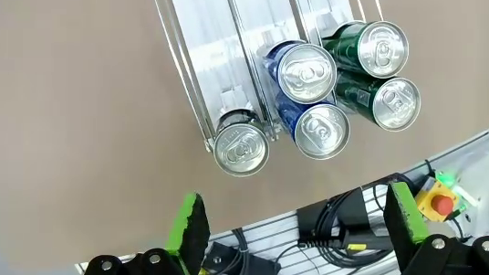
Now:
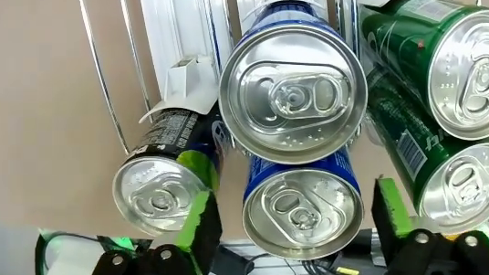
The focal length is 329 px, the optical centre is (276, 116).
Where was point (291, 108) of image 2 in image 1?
[308, 78]
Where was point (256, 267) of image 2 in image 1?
[282, 267]
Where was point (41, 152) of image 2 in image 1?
[112, 183]
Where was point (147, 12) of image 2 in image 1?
[196, 65]
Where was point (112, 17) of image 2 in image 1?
[170, 73]
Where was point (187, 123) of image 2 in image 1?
[245, 116]
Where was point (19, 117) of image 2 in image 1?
[92, 159]
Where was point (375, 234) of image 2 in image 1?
[370, 214]
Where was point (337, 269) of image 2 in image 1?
[347, 247]
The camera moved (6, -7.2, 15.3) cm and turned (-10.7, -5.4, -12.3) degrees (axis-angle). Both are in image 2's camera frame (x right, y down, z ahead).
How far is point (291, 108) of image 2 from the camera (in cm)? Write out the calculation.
Match in image 1: (308, 78)
Lens distortion: small
Corrected for the turn = (308, 78) rotated by (10.7, 5.4, 12.3) degrees = (356, 25)
Disparity in y = 25 − 108 = -83 px
Pixels from centre = 25 − 116 = -91 px
Depth = (focal length × move down − pixels from centre × move ahead) / disparity = (329 × (-7.2) − (-91) × 15.3) / (-83) = (-2368.8 − (-1392.3)) / (-83) = -976.5 / (-83) = 11.8 cm
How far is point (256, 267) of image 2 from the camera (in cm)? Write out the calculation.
Match in image 1: (282, 267)
Lens distortion: too large to triangulate
Depth by eye ≈ 55.2 cm
